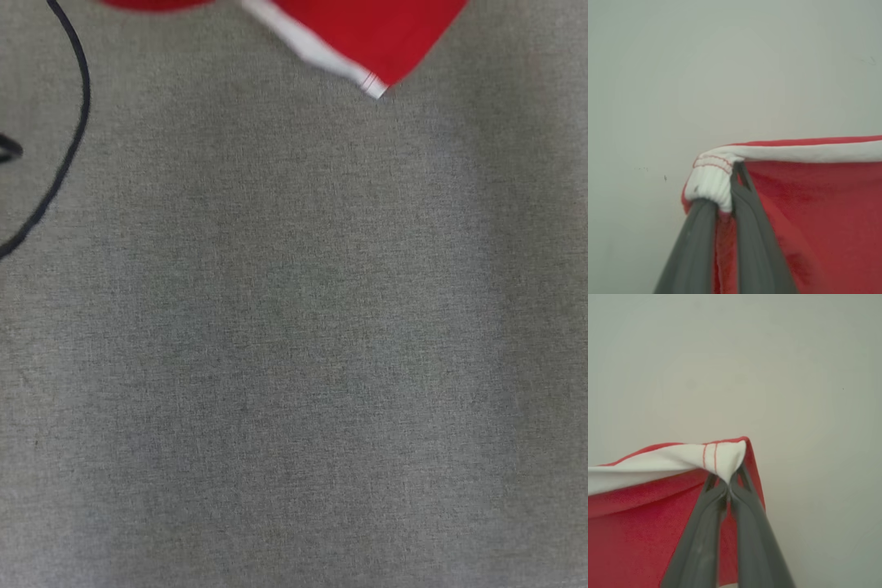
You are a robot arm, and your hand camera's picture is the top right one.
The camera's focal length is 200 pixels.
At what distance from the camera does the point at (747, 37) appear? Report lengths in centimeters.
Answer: Roughly 32.2cm from the viewpoint.
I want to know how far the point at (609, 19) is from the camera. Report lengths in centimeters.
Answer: Estimated at 26.8cm.
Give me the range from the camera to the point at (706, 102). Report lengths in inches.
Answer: 11.6in.
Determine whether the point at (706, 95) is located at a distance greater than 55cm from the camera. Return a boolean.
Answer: False
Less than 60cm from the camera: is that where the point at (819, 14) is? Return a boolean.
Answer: True
